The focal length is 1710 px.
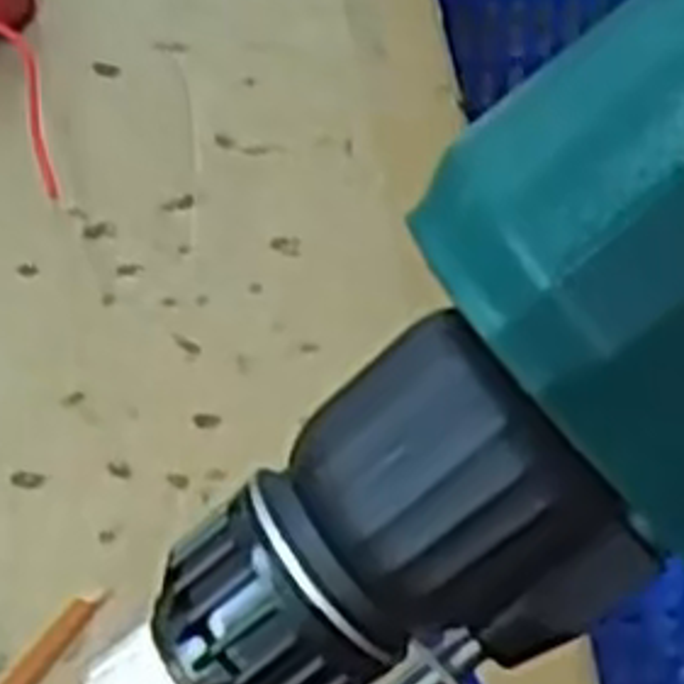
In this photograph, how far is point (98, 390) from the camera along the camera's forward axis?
250 mm

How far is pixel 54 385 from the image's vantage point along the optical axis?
0.251 m

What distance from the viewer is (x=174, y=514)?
0.772 ft

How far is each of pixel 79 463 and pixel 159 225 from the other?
0.156ft

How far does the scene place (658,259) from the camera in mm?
121

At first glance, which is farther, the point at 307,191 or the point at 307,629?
the point at 307,191

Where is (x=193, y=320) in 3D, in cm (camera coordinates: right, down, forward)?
(-2.2, -0.3, 25.9)

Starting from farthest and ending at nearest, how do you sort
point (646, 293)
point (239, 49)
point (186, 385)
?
point (239, 49), point (186, 385), point (646, 293)

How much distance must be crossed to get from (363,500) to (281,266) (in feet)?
0.438

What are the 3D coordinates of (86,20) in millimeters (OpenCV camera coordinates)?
(-46, -58, 308)

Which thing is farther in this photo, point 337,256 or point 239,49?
point 239,49

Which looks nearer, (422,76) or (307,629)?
(307,629)

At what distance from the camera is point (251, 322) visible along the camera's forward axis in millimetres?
258

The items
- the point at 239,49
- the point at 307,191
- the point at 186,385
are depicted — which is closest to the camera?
the point at 186,385

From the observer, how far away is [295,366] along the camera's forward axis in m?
0.252

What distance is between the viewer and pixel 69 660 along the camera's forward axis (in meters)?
0.221

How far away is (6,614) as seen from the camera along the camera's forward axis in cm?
22.6

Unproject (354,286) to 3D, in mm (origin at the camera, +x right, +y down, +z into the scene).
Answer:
(2, -9, 261)

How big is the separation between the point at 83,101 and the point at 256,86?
3.0cm

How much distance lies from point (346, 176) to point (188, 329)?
0.041 metres

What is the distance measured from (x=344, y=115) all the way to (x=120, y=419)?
2.81 inches

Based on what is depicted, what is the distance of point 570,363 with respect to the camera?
4.88 inches
